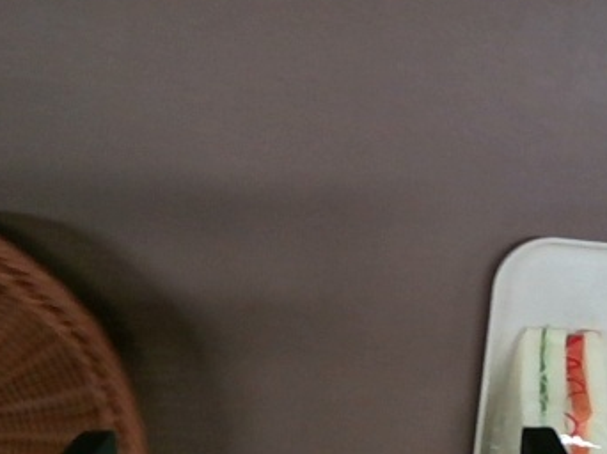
1. What is the distance between the camera and point column 492, row 291, in centimetres?
40.8 centimetres
2. Is the sandwich @ column 556, row 396 out past 90 centimetres from the camera? (Y/N)
N
3. What's the distance to point column 559, row 346 from the camera position, in centimetres?
40.3 centimetres
